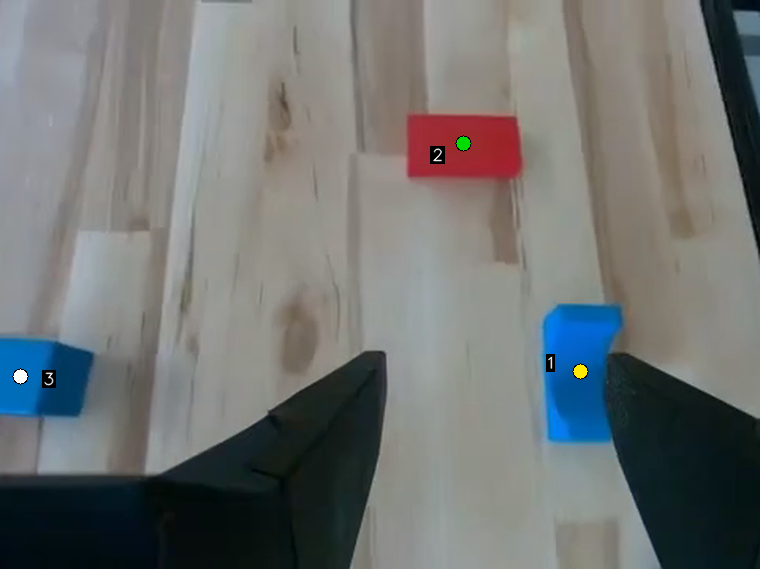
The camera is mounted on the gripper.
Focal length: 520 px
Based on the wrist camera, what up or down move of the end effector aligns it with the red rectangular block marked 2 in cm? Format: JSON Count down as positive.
{"down_cm": -4}
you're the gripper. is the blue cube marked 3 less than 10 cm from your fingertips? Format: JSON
{"result": false}
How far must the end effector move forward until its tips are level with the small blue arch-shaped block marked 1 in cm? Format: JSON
{"result_cm": 12}
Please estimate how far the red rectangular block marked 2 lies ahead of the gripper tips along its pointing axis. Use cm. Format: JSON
{"result_cm": 18}
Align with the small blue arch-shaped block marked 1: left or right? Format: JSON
{"result": "right"}
